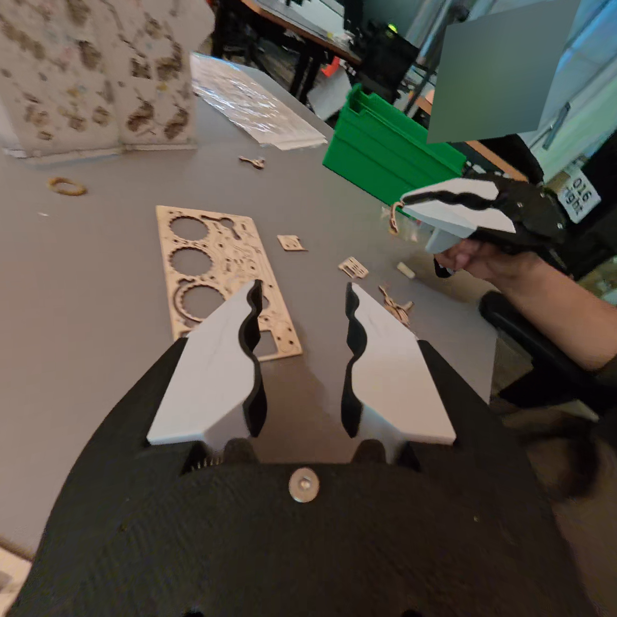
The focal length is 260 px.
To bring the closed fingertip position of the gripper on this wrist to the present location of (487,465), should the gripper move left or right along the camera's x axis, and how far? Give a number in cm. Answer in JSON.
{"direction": "right", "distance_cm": 4.0}

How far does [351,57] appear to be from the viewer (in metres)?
2.401

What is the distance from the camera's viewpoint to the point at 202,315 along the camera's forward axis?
19.3 centimetres

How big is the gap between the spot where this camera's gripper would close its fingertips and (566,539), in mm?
243

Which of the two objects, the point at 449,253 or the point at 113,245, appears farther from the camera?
the point at 449,253

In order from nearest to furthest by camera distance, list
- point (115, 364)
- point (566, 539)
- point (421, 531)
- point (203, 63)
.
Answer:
point (421, 531) → point (115, 364) → point (566, 539) → point (203, 63)

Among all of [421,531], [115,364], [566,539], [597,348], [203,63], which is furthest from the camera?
[203,63]

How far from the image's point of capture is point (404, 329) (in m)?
0.097

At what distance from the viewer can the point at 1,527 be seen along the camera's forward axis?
10.2 centimetres

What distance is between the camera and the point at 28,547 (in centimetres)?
10.2

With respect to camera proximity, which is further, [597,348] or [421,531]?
[597,348]

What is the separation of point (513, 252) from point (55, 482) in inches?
13.80

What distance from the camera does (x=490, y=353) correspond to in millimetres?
335

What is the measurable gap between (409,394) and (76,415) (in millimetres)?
160

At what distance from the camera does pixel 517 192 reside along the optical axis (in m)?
0.254

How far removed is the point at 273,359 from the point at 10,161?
252 mm

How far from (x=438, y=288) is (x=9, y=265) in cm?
43.2

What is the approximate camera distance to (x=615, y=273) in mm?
2890

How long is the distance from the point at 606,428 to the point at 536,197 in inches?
8.79

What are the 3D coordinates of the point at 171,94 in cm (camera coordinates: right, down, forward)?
(-14.3, -22.3, 27.1)

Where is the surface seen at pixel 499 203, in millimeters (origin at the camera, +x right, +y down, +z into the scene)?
(189, -104, 257)

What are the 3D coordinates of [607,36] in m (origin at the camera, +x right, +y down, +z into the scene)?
(4.444, -4.043, 3.843)

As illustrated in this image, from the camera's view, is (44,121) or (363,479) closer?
(363,479)

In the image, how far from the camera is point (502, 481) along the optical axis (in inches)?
2.14

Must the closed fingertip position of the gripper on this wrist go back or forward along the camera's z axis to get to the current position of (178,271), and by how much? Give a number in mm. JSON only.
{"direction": "forward", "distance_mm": 54}

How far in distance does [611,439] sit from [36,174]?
519 millimetres

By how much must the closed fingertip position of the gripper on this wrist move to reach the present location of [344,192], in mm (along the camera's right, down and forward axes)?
(59, -181, 281)
